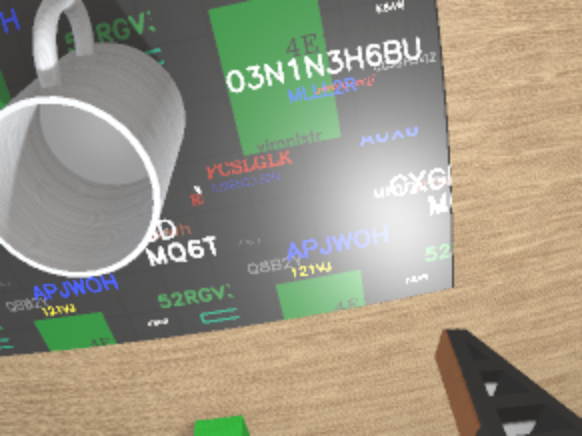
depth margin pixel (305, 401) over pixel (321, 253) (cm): 142.2
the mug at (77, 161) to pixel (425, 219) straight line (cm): 21.5
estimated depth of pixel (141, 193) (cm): 29.7
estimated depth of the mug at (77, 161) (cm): 30.6
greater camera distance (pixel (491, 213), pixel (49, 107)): pixel (491, 213)
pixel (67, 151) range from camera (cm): 30.3
